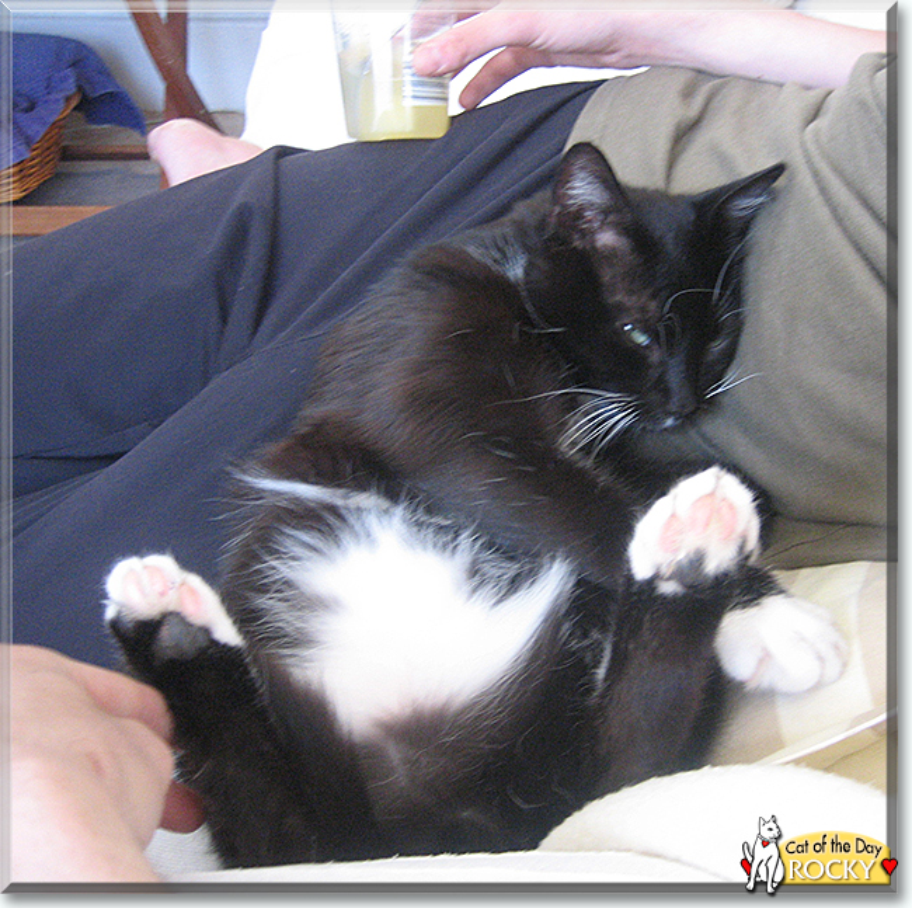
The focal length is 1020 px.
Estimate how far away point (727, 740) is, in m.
0.384
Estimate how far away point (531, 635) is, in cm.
41.1
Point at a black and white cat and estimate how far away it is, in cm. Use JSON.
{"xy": [483, 549], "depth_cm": 43.1}
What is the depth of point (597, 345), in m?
0.459
